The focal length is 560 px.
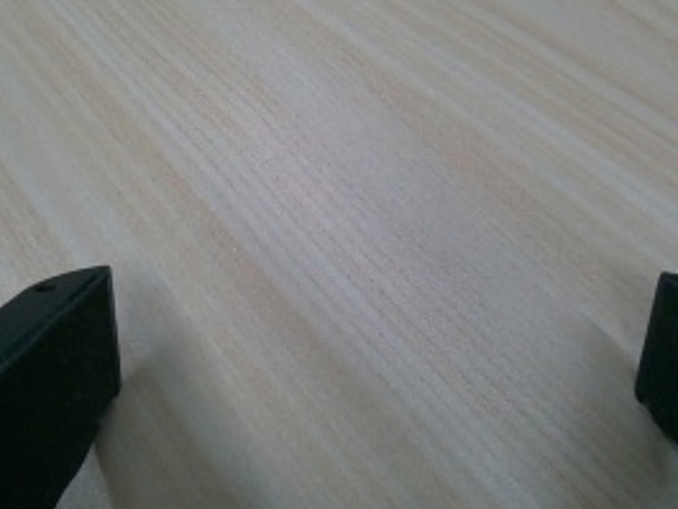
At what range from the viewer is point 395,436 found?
9.4 cm

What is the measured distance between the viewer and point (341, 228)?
111mm

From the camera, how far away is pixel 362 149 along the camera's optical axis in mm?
120

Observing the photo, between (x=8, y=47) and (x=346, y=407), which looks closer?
(x=346, y=407)

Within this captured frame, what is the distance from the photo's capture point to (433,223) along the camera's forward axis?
113 mm

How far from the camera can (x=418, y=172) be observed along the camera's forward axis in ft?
0.387

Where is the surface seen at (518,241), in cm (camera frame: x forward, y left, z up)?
(11.1, -3.5, 0.3)

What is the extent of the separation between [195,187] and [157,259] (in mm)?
18

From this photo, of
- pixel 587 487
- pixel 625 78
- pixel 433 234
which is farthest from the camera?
pixel 625 78

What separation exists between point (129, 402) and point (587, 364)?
0.265 ft

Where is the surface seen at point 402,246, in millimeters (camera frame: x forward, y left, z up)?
(110, -12, 2)

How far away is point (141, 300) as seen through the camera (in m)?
0.103

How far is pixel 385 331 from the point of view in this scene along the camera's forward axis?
10.2 cm

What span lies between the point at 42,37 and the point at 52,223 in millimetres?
56

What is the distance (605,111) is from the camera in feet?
0.417

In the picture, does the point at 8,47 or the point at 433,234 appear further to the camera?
the point at 8,47

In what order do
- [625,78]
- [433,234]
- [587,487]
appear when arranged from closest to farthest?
[587,487] < [433,234] < [625,78]

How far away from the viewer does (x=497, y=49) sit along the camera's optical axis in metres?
0.135

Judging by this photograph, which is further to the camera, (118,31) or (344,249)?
(118,31)

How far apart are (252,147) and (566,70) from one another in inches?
3.01

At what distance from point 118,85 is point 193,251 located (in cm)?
4.9

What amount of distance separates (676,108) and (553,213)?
4.4 cm

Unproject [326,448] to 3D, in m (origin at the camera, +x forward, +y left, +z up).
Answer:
(0.092, 0.002, -0.032)
